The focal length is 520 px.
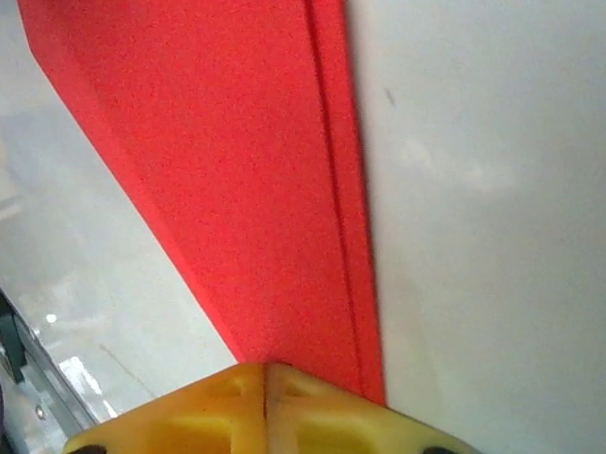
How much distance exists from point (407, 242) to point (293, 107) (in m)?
0.02

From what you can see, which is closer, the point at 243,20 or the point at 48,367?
the point at 243,20

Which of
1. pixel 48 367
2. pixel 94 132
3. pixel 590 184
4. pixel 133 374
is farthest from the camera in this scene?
pixel 48 367

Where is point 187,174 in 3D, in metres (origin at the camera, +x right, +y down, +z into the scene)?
(-0.021, -0.009, 0.090)

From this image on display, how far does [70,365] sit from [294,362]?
18.1cm

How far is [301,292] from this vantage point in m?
0.08

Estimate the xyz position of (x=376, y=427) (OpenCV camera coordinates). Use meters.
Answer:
(0.010, 0.027, 0.072)

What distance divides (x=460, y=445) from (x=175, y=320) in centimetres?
7.2

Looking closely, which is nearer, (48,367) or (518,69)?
(518,69)

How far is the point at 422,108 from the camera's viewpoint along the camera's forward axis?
0.178 ft

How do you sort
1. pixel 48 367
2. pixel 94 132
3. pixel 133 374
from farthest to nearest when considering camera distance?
pixel 48 367 → pixel 133 374 → pixel 94 132

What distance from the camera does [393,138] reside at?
0.06 meters

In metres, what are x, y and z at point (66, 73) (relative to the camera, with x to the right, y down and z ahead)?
(-0.054, -0.035, 0.113)

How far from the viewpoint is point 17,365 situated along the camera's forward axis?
1.073ft

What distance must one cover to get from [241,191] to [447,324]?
0.04m

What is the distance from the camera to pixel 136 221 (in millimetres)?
116

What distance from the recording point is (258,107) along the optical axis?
2.76 inches

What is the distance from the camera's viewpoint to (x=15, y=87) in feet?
0.47

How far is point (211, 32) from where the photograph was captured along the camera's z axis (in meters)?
0.07

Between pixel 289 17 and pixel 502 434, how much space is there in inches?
2.18

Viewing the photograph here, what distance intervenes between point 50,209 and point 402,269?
137mm

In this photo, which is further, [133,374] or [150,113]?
[133,374]

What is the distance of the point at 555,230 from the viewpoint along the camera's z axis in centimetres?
5.0
